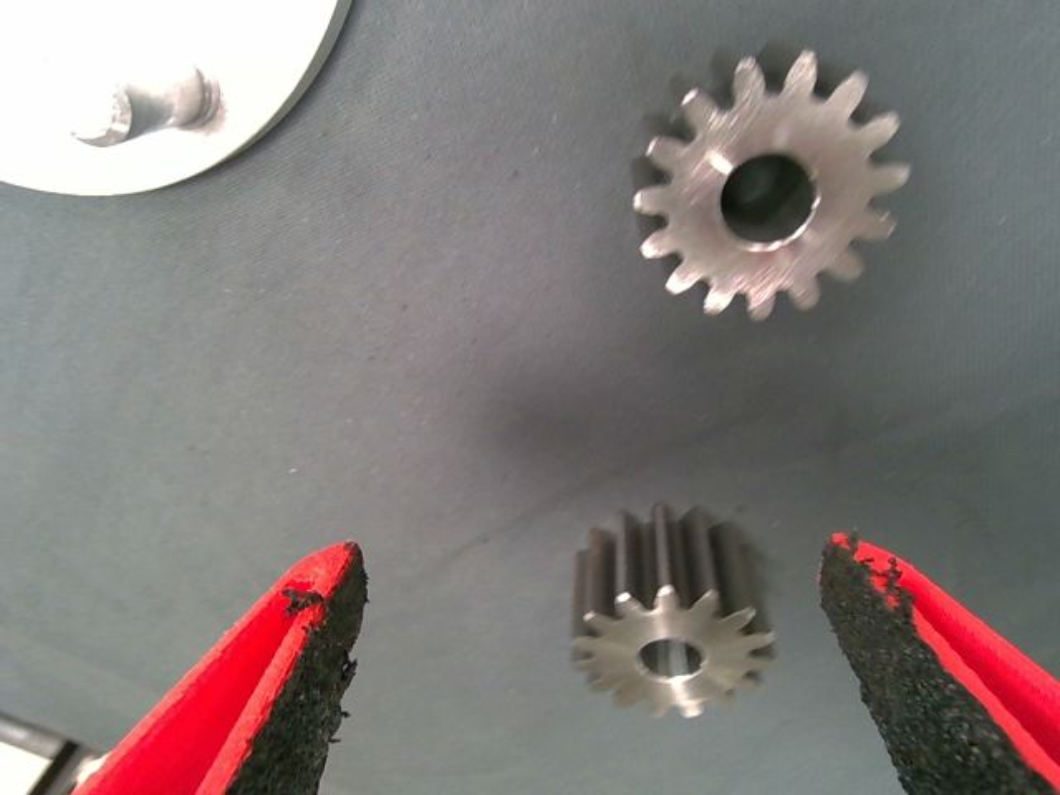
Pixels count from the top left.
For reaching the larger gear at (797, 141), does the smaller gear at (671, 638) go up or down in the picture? up
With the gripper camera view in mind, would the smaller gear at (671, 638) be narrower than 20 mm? no
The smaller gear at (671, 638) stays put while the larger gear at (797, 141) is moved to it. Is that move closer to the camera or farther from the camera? farther
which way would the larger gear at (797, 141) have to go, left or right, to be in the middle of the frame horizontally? left
